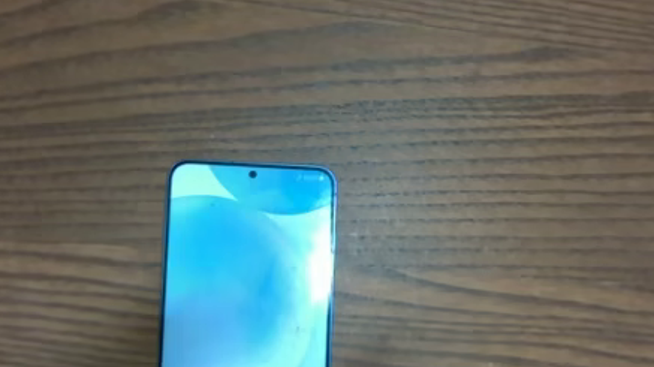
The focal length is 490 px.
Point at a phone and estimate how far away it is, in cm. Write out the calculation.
Pixel: (250, 211)
Opposite edges: (160, 338), (329, 344)
Size in the image = √((329 − 160)² + (344 − 338)²) = 169 px
True size ≈ 7.4 cm
Distance = focal length × true size ÷ size in the image = 490 × 7.4 ÷ 169 = 21.5 cm
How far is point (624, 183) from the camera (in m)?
0.25
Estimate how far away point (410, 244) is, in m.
0.23
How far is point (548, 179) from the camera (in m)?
0.24
